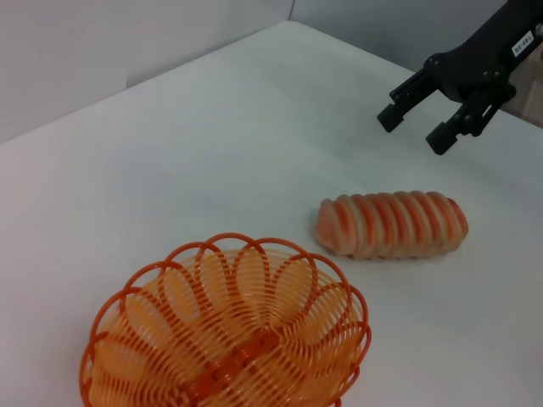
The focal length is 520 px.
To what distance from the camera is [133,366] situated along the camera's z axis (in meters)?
0.287

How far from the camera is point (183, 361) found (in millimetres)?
302

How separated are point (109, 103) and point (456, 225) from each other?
33.7 centimetres

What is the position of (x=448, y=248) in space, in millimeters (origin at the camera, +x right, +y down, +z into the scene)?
(150, 35, 427)

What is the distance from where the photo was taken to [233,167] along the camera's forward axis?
474 mm

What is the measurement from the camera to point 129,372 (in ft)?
0.933

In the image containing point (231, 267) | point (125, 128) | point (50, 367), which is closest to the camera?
point (50, 367)

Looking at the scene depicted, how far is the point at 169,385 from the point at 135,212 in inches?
5.96

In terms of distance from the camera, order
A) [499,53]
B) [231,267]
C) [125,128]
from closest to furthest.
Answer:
[231,267]
[499,53]
[125,128]

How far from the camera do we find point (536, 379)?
36.8 centimetres

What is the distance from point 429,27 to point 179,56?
36.8 cm

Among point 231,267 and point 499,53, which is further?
point 499,53

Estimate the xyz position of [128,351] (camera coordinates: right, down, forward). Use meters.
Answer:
(-0.076, 0.080, 0.287)

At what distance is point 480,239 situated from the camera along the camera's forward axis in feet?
1.574

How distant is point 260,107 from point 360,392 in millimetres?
341

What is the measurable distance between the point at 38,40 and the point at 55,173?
10.2cm

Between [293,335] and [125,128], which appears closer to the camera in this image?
[293,335]

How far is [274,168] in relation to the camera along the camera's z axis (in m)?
0.488

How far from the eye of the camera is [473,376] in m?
0.356

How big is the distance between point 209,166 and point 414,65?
446mm

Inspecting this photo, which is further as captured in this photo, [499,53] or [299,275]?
[499,53]

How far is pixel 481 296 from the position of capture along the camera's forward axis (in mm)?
421

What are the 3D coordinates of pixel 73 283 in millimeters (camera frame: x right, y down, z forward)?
(-124, 50, 335)
